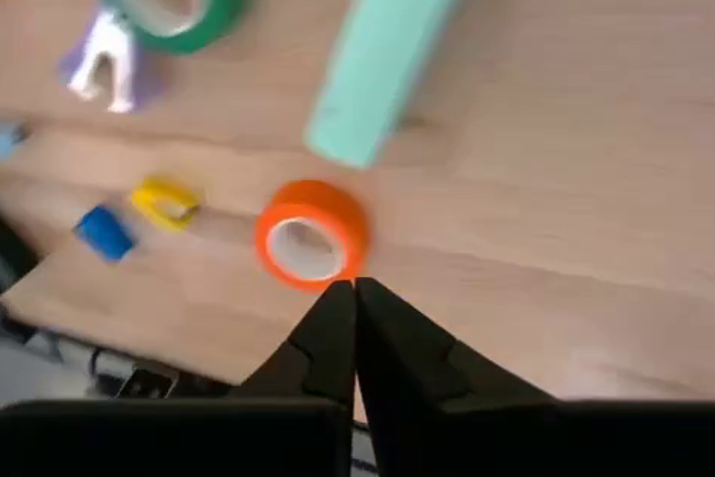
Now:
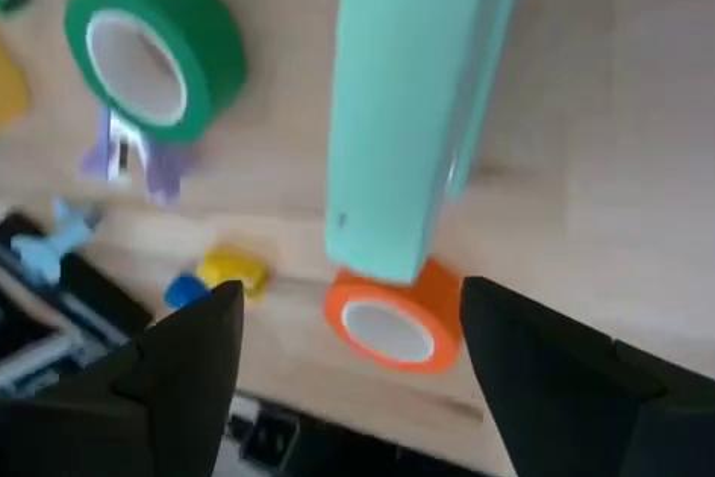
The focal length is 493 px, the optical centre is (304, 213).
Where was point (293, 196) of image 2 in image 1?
[248, 129]
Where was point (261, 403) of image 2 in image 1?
[137, 363]
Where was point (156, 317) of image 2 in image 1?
[49, 256]
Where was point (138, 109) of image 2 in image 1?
[143, 13]
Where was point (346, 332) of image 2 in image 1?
[268, 254]
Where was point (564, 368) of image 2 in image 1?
on the gripper
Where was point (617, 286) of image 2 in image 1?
[480, 222]
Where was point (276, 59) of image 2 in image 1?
[276, 5]
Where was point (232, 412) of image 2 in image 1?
[101, 370]
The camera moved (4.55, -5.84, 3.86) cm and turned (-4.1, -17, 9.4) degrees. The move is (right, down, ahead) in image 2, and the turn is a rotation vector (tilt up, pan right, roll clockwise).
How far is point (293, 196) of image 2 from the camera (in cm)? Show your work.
Same point in image 1: (248, 129)
Lens distortion: small
Corrected for the turn = (248, 129) rotated by (4.1, 17, -9.4) degrees = (379, 90)
Parallax in y = 90 - 196 = -106 px
Pixels from centre = 90 - 213 = -123 px
Depth = (focal length · move down - pixels from centre · move ahead) / parallax = (493 · (-5.84) - (-123) · 3.86) / (-106) = (-2879.12 - (-474.78)) / (-106) = -2404.34 / (-106) = 22.7 cm
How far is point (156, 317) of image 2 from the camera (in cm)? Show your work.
Same point in image 1: (49, 256)
Lens distortion: small
Corrected for the turn = (49, 256) rotated by (4.1, 17, -9.4) degrees = (221, 244)
Parallax in y = 244 - 317 = -73 px
Pixels from centre = 244 - 213 = 31 px
Depth = (focal length · move down - pixels from centre · move ahead) / parallax = (493 · (-5.84) - 31 · 3.86) / (-73) = (-2879.12 - 119.66) / (-73) = -2998.78 / (-73) = 41.1 cm
